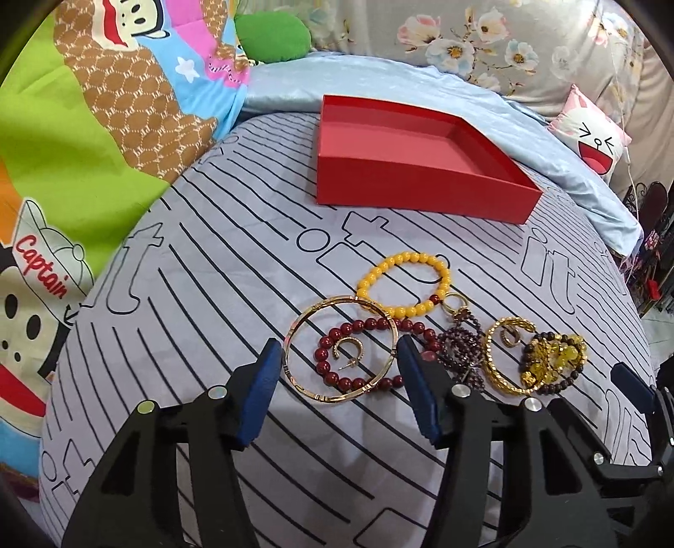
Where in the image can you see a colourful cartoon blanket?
(84, 147)

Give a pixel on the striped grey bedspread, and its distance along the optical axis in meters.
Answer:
(210, 295), 0.161 meters

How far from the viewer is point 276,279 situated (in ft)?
0.573

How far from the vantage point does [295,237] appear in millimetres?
200

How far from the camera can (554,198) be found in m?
0.323

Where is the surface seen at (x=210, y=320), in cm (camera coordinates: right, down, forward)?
(-8.1, 3.0, 15.0)

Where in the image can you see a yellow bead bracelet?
(404, 257)

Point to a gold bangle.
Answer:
(342, 298)

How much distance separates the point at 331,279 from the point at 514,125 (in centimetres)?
74.3

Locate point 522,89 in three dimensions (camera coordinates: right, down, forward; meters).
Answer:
(0.872, -0.867, 0.737)

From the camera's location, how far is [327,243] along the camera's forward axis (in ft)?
0.655

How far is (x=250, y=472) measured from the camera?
98 millimetres

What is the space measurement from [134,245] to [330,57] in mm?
1020

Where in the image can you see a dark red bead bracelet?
(371,324)

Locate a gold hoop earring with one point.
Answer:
(349,350)

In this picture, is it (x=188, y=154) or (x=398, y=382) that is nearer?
(x=398, y=382)

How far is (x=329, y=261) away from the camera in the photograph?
0.187 m

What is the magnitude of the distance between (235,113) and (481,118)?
0.516 metres

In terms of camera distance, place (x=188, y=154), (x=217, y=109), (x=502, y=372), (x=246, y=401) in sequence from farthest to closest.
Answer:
(x=217, y=109), (x=188, y=154), (x=502, y=372), (x=246, y=401)

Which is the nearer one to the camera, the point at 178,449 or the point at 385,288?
the point at 178,449

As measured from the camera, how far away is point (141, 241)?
0.599ft

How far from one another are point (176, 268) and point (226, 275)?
0.045 m

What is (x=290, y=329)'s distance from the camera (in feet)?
0.498
